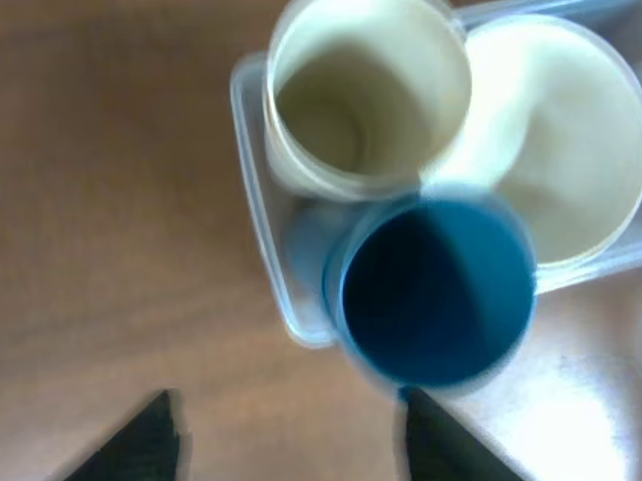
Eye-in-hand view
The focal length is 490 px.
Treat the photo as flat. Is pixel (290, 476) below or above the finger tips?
Pixel (290, 476) appears below the finger tips in the photo.

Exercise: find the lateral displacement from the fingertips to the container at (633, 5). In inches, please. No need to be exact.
My estimate is 9 inches to the right.

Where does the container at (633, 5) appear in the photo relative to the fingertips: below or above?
The container at (633, 5) appears above the fingertips in the photo.

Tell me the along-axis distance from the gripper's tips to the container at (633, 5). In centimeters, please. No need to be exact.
Something like 31 centimeters.

